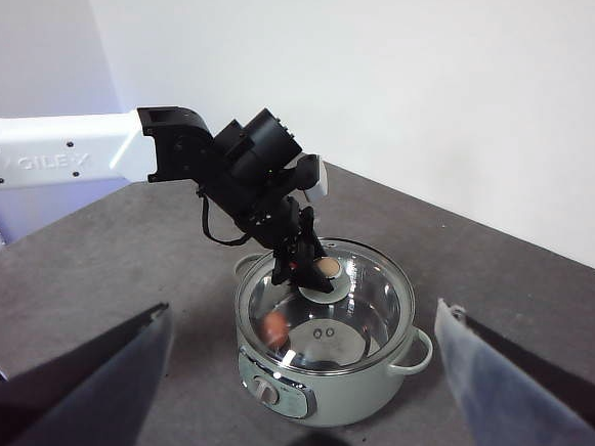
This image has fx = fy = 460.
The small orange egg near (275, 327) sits 65.8 cm from the camera.
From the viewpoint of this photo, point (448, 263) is 84.8 cm away.
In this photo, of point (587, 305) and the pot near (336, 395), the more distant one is point (587, 305).
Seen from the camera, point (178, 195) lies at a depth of 103.0 cm.
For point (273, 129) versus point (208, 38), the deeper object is point (208, 38).
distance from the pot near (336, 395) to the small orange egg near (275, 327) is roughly 14.6 cm
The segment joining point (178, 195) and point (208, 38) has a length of 41.4 cm.
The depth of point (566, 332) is 71.8 cm.
